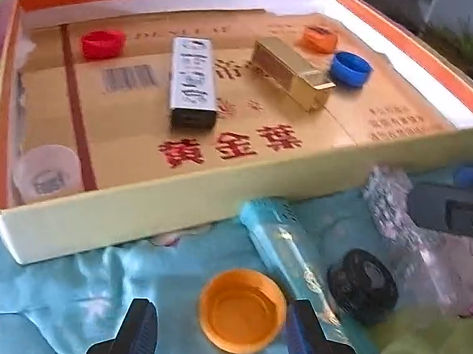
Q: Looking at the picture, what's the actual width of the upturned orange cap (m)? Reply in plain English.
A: Probably around 0.031 m.
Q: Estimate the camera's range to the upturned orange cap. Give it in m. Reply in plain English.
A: Somewhere near 0.139 m.
